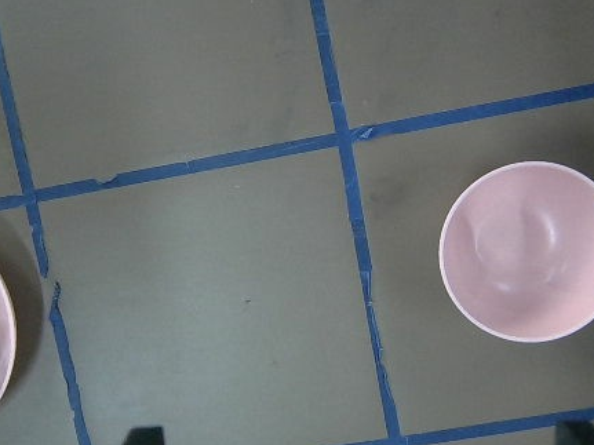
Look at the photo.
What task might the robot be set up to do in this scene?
It is probably set up to pick up or move dishes on a taped surface, though no action is clearly under way.
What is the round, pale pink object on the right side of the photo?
It looks like an empty pink bowl.
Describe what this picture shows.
A grey surface marked into a grid with blue tape is seen from above, with a pink bowl on the right and part of another pink, round-edged dish at the left edge.
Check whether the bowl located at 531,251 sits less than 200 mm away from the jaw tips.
no
